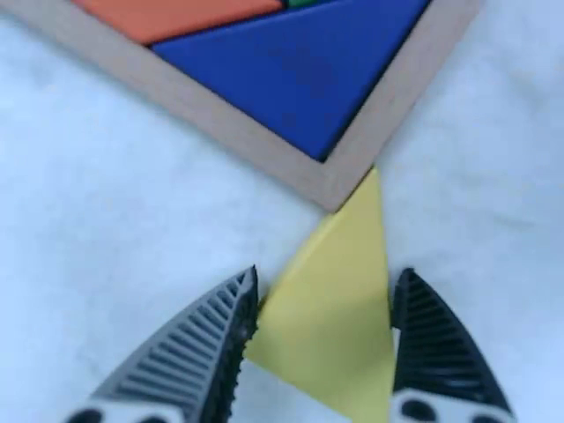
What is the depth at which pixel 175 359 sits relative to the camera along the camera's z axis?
0.089 metres

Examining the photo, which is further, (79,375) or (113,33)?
(79,375)

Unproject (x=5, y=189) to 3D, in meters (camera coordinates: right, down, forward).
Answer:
(-0.085, -0.007, 0.123)

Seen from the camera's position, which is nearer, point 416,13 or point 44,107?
point 416,13

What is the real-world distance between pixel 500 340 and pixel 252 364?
0.262 ft

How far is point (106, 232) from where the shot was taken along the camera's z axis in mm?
125

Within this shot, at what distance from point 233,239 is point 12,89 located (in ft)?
0.246

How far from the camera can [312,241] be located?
113 millimetres

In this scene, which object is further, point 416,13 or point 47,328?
point 47,328

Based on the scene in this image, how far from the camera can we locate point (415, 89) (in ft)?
0.319

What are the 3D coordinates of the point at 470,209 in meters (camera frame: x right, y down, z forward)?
(0.052, -0.001, 0.110)

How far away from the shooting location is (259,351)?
12.4cm

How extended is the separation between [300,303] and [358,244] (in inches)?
0.98

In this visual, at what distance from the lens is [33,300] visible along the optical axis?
0.446 feet

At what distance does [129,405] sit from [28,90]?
9.0cm

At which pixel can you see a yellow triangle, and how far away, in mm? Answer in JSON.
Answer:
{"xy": [338, 326], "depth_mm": 119}

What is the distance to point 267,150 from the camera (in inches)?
4.23

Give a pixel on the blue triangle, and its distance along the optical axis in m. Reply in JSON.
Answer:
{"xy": [300, 70], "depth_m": 0.099}

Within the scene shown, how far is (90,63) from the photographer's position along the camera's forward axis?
109 millimetres
